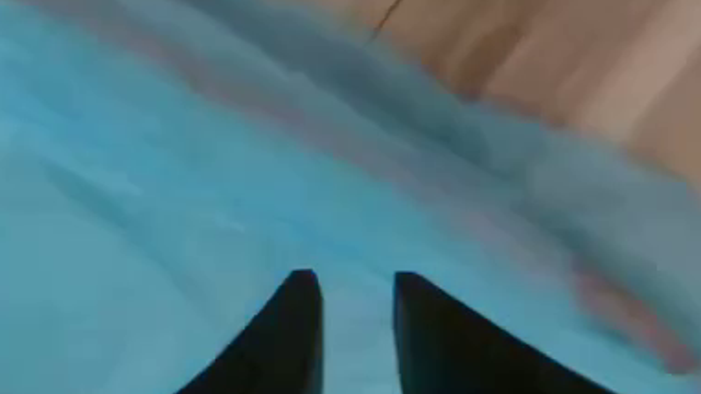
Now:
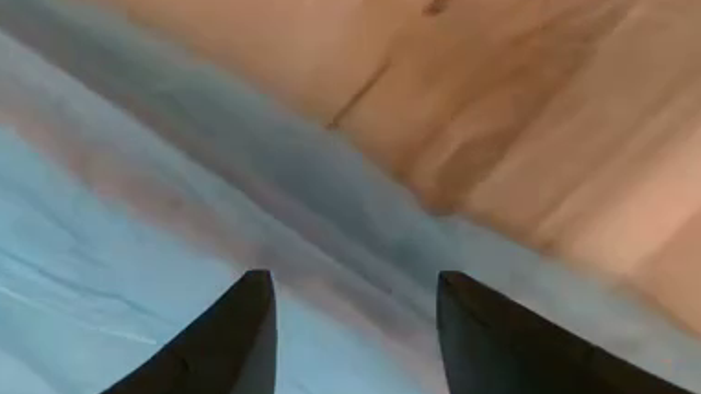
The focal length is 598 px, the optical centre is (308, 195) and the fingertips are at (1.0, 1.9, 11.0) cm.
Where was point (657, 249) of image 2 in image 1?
[646, 113]
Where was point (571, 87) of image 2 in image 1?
out of view
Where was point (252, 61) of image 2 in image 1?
out of view
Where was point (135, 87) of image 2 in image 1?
[230, 14]
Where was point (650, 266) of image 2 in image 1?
[641, 129]
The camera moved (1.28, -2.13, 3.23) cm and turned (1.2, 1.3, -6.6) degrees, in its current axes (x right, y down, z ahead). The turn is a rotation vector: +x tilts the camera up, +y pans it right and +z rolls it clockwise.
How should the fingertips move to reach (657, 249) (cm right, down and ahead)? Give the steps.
In image 1: (646, 113)
Lens distortion: small
Without the rotation = (646, 113) rotated by (-1.2, -1.3, 6.6) degrees = (634, 165)
Disparity in y = 165 - 249 = -84 px
Pixels from centre = 165 - 195 = -30 px
Depth = (focal length * move down - pixels from centre * move ahead) / disparity = (598 * (-2.13) - (-30) * 3.23) / (-84) = (-1273.74 - (-96.9)) / (-84) = -1176.84 / (-84) = 14.0 cm
Right of the camera = (x - centre x) * depth / focal length = (657 - 308) * 14.0 / 598 = 8.2 cm
Down from the camera = (y - centre y) * depth / focal length = (249 - 195) * 14.0 / 598 = 1.3 cm
From the fingertips = (right, down, depth) - fingertips = (8.2, 1.3, 14.0) - (1.0, 1.9, 11.0) = (7.2, -0.6, 3.0) cm
Between the fingers? no
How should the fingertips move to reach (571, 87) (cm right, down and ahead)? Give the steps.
In image 1: out of view, so can't triangulate
Depth by eye ~ 12.0 cm
Right of the camera = (x - centre x) * depth / focal length = (571 - 308) * 12.0 / 598 = 5.3 cm
Down from the camera = (y - centre y) * depth / focal length = (87 - 195) * 12.0 / 598 = -2.2 cm
From the fingertips = (right, down, depth) - fingertips = (5.3, -2.2, 12.0) - (1.0, 1.9, 11.0) = (4.3, -4.1, 1.0) cm
Between the fingers? no
